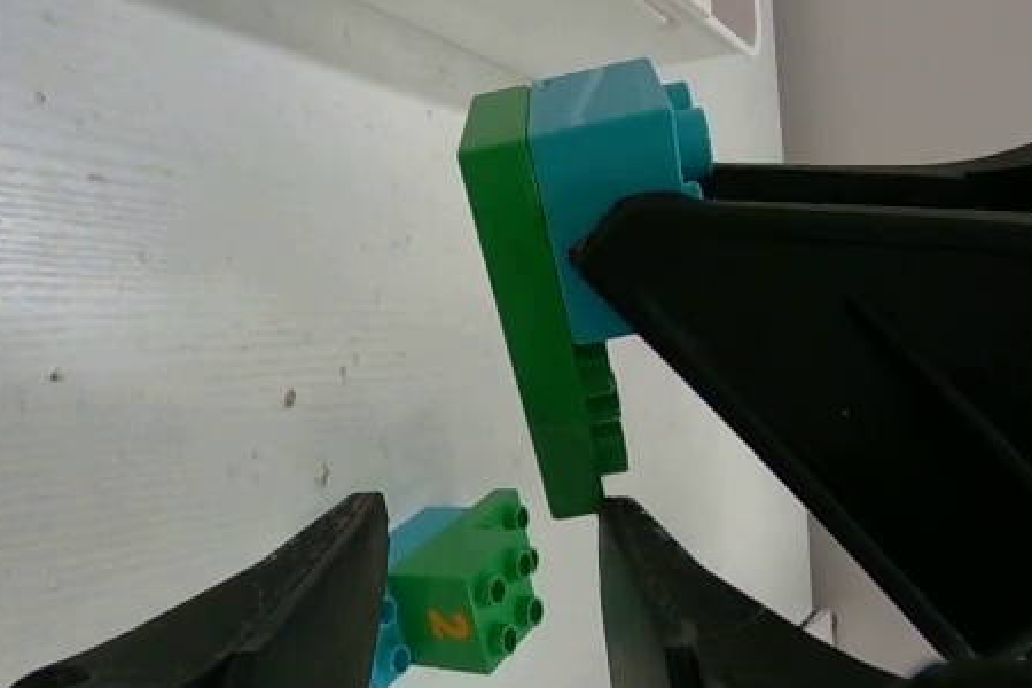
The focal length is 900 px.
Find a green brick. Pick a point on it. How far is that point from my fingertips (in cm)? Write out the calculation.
Where the fingertips would meet: pixel (504, 514), depth ≈ 14.9 cm
Green brick: pixel (466, 597), depth ≈ 25.3 cm
Ahead = object depth - fingertip depth = 25.3 - 14.9 = 10.4 cm
Right of the fingertips ≈ -1.5 cm
Down from the fingertips ≈ 3.5 cm
Distance = sqrt(ahead^2 + right^2 + down^2) = sqrt(10.4^2 + (-1.5)^2 + 3.5^2) = 11.1 cm
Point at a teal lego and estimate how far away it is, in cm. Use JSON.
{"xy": [613, 134], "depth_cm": 11.6}
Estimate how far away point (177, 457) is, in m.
0.227
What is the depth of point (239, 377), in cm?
24.5
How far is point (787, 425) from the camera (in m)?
0.125
